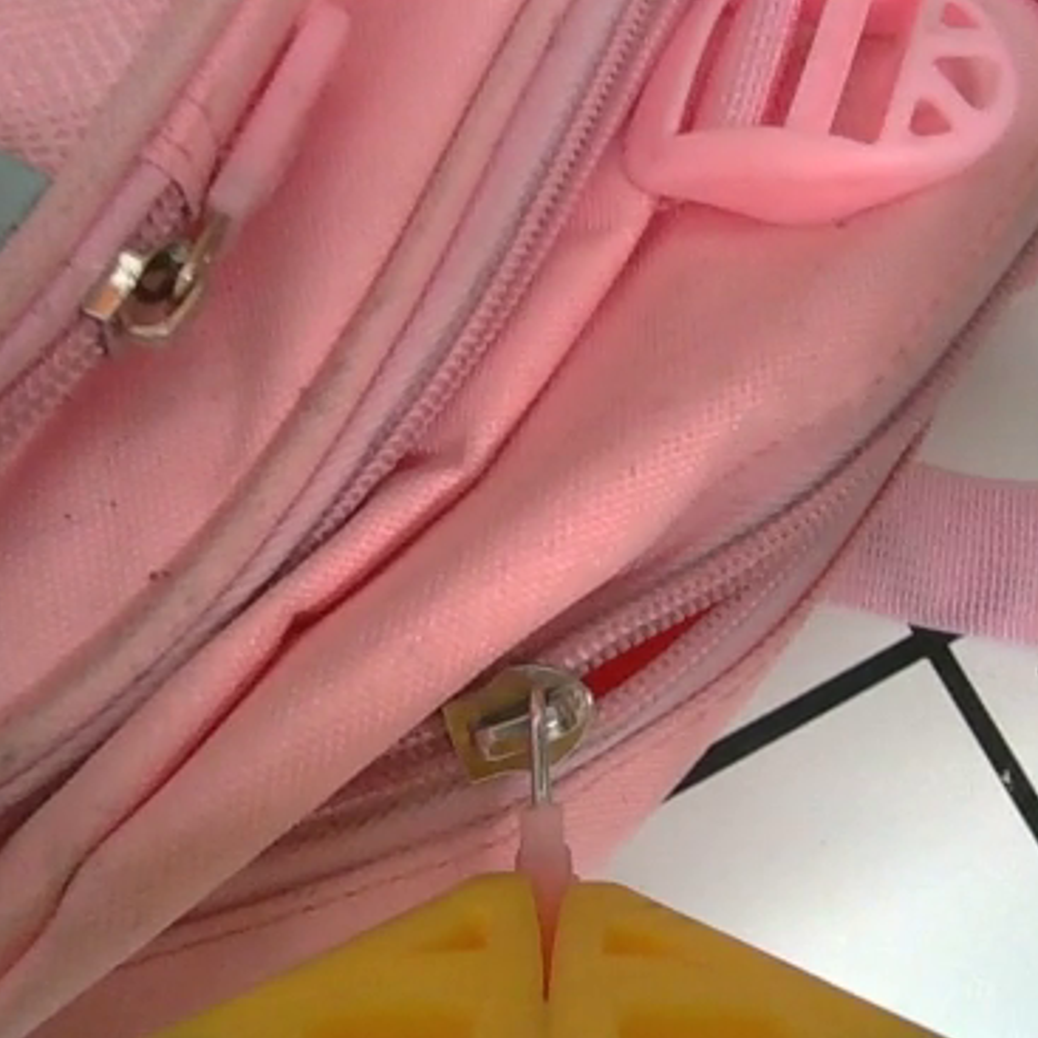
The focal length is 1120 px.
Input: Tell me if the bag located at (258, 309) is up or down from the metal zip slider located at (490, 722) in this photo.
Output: up
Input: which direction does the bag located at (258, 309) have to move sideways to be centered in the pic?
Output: right
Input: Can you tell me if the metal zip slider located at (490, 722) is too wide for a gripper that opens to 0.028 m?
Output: Nope
